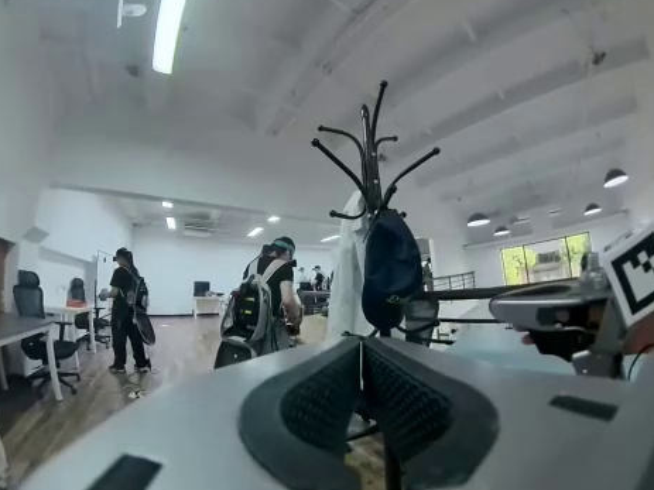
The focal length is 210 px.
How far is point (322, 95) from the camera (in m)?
2.69
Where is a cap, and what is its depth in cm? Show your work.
Pixel: (393, 274)
Edge pixels: (365, 268), (421, 272)
Span in pixels = √((421 − 365)² + (272 − 268)²) = 56 px
Actual span ≈ 12.6 cm
Depth = focal length × actual span / span in pixels = 210 × 12.6 / 56 = 47.2 cm
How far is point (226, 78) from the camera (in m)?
2.03
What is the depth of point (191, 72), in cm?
179.7
